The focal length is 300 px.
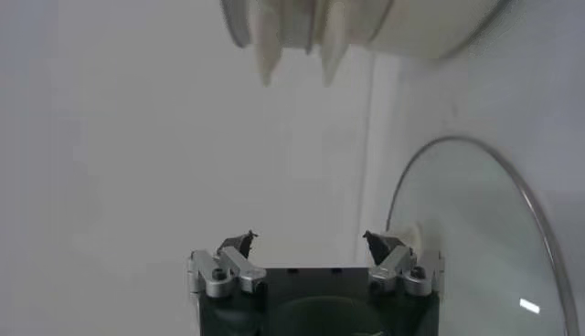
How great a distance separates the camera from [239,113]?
0.57m

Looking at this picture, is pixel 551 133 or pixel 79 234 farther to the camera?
pixel 79 234

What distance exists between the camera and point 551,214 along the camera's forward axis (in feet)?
0.59

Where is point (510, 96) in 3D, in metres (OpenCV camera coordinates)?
(0.155, -0.054, 0.212)

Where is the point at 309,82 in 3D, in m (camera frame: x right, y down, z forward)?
(0.032, -0.175, 0.583)

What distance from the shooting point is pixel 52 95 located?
511 mm

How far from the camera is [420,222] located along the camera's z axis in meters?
0.34

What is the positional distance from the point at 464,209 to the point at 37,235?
635mm

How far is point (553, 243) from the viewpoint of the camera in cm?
17.7

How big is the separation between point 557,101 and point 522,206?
2.68 inches

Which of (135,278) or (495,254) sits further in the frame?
(135,278)

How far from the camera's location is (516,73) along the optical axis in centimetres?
20.7

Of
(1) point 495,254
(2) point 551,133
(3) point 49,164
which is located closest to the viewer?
(2) point 551,133

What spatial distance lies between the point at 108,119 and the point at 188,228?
24.0 centimetres

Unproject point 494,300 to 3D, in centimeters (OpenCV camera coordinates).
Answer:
(14.8, 9.3, 21.8)

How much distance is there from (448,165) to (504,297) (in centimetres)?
12.1

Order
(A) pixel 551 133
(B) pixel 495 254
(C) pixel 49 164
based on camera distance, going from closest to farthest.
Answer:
(A) pixel 551 133, (B) pixel 495 254, (C) pixel 49 164

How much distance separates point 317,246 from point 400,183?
249mm

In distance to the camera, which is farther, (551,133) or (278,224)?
(278,224)

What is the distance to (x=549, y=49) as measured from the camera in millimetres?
184

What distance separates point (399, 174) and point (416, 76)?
0.12 meters

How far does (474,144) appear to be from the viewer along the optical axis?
0.816ft

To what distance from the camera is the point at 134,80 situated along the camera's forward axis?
0.54 meters
